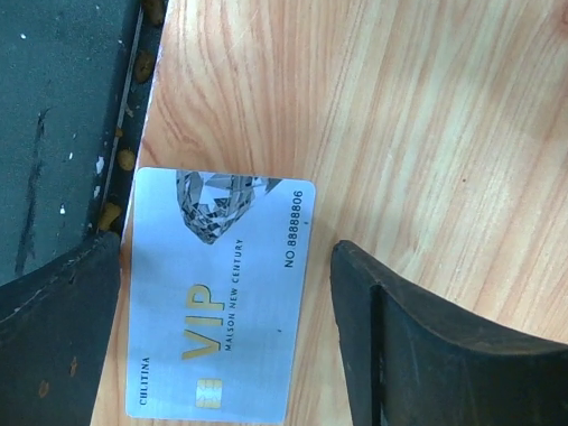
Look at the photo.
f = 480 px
- farther one between the point at <543, 184> and the point at <262, 17>: the point at <543, 184>
- distance from the point at <262, 17> to the point at <86, 353>: 0.100 metres
- the point at <298, 147> distance from viewpoint: 0.143 metres
- the point at <86, 353> range from camera: 0.115 metres
- the point at <303, 20> z-depth: 0.133 metres
- sensor-to-point at <532, 174> distance: 0.156 metres
- the point at <303, 20> → the point at <298, 147> length: 0.036 metres
- the point at <357, 103> depth estimate: 0.142 metres
